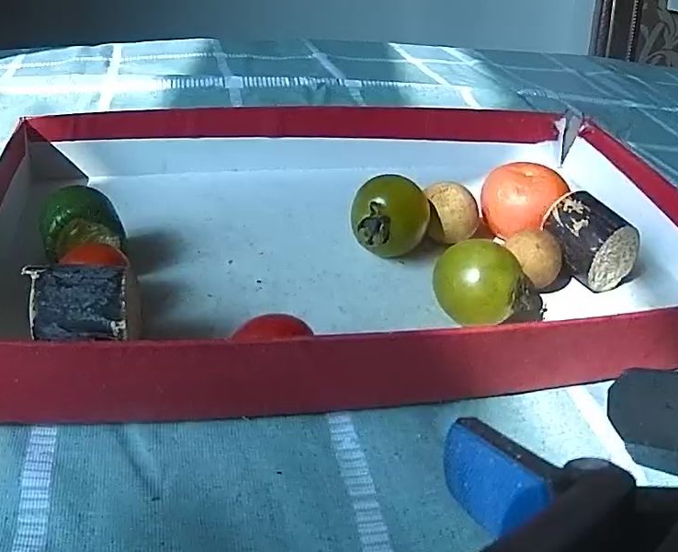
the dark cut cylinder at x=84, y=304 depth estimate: 7.6 inches
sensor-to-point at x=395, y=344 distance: 7.7 inches
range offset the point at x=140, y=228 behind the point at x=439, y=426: 3.2 inches
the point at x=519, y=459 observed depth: 4.5 inches
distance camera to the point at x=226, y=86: 18.9 inches
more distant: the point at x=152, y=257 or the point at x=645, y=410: the point at x=152, y=257
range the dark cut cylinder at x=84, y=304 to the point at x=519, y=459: 5.3 inches
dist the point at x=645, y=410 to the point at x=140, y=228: 8.6 inches
